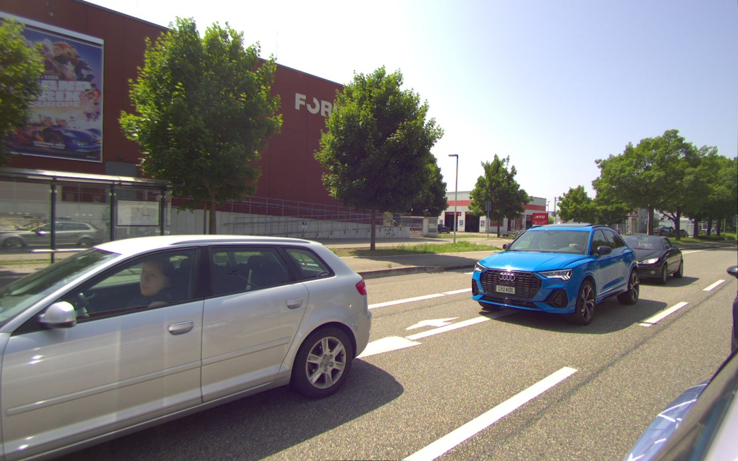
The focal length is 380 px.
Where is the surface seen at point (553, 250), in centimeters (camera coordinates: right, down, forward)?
(337, 42, 678)

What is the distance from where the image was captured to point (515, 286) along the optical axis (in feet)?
20.0

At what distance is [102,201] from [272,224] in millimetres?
9494

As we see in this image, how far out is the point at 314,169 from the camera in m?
29.6

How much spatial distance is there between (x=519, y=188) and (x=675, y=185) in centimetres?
1333

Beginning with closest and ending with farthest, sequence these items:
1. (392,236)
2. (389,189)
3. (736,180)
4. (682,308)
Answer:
(682,308) < (389,189) < (392,236) < (736,180)

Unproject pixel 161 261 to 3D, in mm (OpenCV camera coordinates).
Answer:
(-1537, 260, 2895)

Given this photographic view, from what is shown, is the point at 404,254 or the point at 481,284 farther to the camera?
the point at 404,254

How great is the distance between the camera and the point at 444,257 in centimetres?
1672

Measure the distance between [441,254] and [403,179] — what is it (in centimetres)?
404

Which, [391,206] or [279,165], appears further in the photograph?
[279,165]

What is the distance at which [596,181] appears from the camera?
37735mm

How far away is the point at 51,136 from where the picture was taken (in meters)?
19.3

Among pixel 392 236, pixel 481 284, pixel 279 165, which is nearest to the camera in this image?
pixel 481 284

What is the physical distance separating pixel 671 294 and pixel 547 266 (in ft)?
17.2

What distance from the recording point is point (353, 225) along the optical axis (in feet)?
98.9

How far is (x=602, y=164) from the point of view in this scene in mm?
38155

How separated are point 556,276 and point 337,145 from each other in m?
12.2

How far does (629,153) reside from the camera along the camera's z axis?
3752 centimetres

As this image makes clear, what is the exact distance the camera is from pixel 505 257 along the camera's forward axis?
6620 mm

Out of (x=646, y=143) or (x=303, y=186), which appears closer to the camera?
(x=303, y=186)

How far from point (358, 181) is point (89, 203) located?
13.8m

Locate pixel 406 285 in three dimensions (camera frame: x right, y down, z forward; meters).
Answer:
(1.12, 1.50, 10.01)
